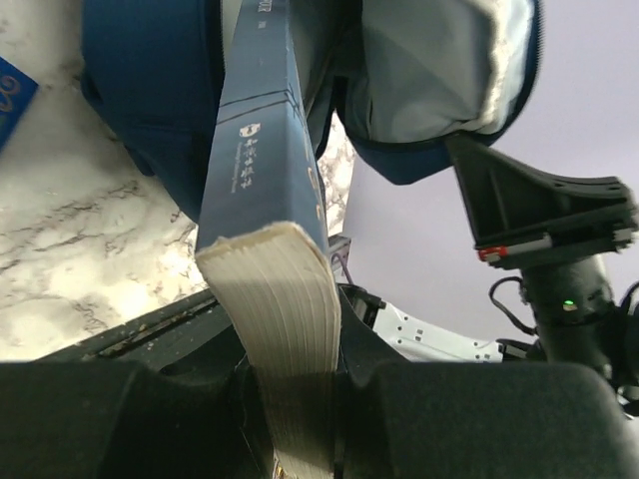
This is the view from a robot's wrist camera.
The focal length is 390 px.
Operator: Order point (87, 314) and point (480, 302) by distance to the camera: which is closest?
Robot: point (87, 314)
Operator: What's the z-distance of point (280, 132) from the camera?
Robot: 8.5 centimeters
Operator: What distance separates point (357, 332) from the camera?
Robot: 9.7 centimeters
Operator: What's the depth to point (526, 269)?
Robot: 29.3 centimeters
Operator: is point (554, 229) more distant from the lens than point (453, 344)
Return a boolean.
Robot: false
